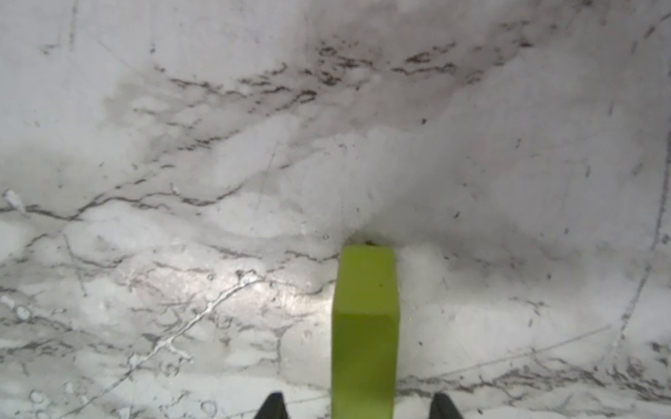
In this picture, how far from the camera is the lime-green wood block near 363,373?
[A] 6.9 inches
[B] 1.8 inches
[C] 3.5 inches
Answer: C
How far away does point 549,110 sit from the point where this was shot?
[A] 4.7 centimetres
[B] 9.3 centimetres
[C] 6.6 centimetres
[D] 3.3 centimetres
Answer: B
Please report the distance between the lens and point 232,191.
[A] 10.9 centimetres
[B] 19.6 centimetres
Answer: A
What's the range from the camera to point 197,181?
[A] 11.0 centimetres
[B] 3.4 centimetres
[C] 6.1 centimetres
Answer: A
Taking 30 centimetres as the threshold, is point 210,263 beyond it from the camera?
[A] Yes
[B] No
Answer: B
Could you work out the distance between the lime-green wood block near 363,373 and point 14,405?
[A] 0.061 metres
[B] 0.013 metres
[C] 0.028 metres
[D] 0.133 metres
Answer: D
